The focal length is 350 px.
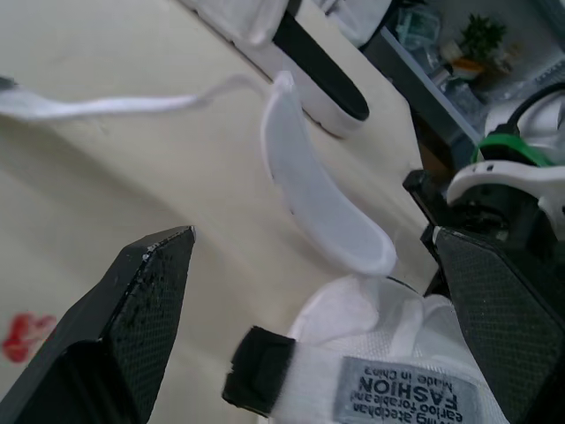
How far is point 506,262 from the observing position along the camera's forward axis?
0.234ft

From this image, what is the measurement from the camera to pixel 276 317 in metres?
0.152

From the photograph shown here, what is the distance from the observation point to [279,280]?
0.168 m

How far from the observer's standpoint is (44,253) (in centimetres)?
10.5

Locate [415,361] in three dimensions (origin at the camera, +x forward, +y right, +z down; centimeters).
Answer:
(11.3, 4.3, 4.9)

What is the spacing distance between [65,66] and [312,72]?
0.628 ft

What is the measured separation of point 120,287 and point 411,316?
0.105 metres

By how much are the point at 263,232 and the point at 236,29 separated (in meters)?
0.177

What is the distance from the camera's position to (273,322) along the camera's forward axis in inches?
5.87

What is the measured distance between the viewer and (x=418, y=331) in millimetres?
125

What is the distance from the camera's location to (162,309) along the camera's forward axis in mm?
77

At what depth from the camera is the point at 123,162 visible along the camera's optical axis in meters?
0.146

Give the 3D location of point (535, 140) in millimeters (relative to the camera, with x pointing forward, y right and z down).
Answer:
(197, 143, -40)

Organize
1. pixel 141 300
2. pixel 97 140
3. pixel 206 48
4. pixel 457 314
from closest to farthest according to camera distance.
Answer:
pixel 141 300 < pixel 457 314 < pixel 97 140 < pixel 206 48

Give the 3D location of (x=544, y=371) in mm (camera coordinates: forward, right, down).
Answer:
(61, 46, 28)

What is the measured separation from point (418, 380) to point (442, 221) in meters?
0.112

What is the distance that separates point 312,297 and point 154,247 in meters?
0.104

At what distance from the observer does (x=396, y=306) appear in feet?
0.441

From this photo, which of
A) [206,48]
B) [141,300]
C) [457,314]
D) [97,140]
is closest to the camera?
[141,300]

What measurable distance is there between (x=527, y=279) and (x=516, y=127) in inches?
6.91

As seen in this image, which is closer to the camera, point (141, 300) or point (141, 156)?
point (141, 300)

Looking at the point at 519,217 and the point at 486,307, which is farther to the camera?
the point at 519,217

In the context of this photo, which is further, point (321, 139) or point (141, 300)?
point (321, 139)
